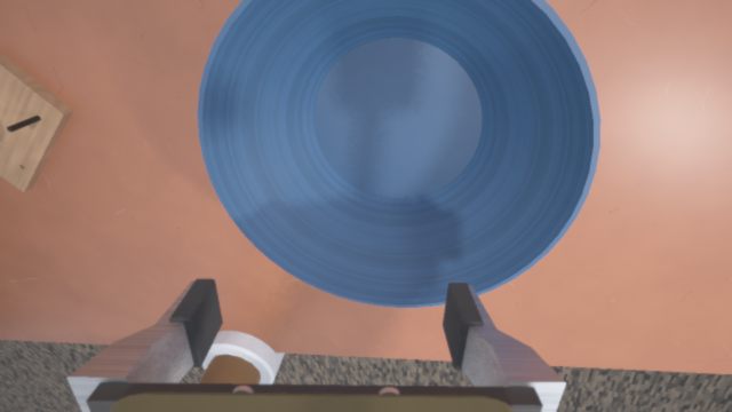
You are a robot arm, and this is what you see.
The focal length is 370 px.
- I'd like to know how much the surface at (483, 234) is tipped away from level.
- Approximately 56 deg
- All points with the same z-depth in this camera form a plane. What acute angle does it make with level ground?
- Approximately 35 deg
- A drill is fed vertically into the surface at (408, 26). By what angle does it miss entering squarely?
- Approximately 53 deg
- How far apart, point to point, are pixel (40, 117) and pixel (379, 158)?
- Approximately 0.26 meters
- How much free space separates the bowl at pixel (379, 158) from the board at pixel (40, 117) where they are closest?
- Approximately 0.16 meters
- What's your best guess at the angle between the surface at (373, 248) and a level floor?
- Approximately 56 deg
